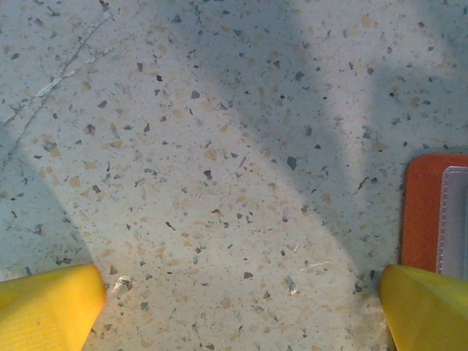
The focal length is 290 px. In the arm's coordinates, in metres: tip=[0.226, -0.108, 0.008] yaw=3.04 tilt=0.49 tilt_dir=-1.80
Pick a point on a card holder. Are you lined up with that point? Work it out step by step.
Card holder: at (423, 213)
Spot straight below the gripper: (237, 278)
Offset right in the picture ~ 0.062 m
Offset up in the picture ~ 0.022 m
Picture right, in the arm's axes = (cos(yaw), sin(yaw)) = (cos(3.04), sin(3.04)) = (-0.995, 0.101)
Picture up, in the arm's axes = (-sin(yaw), cos(yaw)) = (-0.101, -0.995)
Move = offset right * picture right + offset up * picture up = 0.062 * (-0.995, 0.101) + 0.022 * (-0.101, -0.995) = (-0.064, -0.016) m
Goal = tip + move = (0.226, -0.108) + (-0.064, -0.016) = (0.162, -0.124) m
Distance to move = sqrt((-0.064)**2 + (-0.016)**2) = 0.066 m
Lined up (within 0.02 m)? 0.066 >= 0.02, so no
